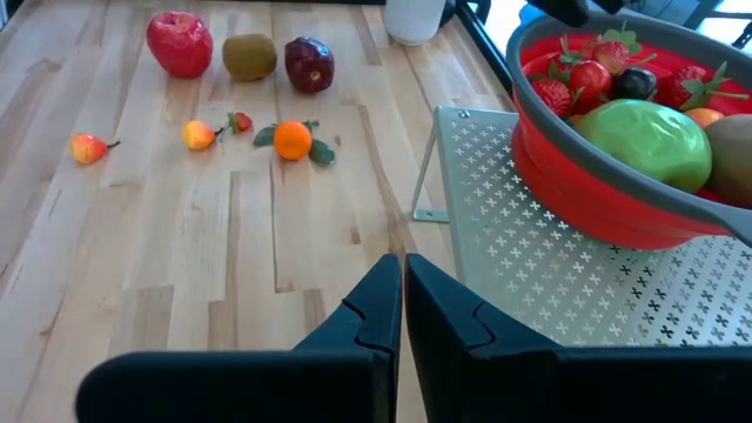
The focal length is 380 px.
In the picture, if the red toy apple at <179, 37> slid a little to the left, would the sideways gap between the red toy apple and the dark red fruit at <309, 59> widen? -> Yes
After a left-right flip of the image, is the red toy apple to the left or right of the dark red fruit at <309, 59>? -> Right
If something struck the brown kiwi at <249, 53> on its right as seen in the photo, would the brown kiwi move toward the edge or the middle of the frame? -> The edge
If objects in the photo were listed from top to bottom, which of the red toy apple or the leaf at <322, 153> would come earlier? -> The red toy apple
